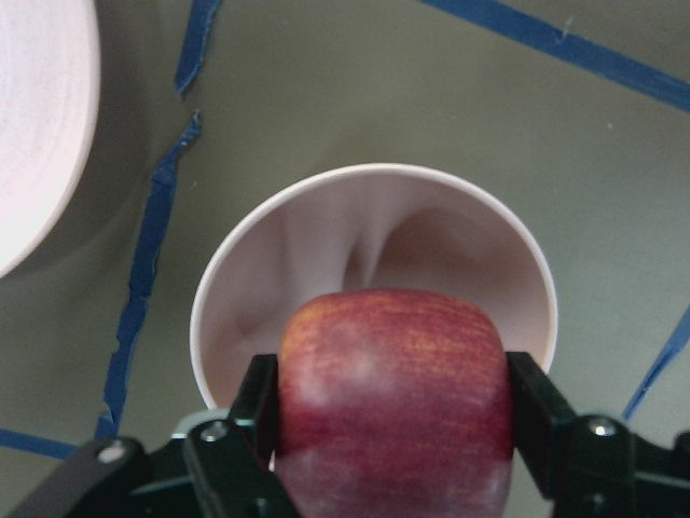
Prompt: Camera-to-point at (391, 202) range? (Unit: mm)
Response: 203 millimeters.

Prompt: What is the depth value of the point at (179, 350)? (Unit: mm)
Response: 220 millimeters.

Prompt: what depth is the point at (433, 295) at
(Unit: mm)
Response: 152 millimeters.

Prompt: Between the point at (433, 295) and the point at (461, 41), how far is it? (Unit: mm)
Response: 97 millimeters.

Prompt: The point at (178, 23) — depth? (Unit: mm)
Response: 175 millimeters.

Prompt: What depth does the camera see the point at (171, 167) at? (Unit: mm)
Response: 192 millimeters.

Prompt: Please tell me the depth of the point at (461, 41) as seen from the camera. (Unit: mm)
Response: 184 millimeters.

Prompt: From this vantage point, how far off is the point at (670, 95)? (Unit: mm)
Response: 196 millimeters.

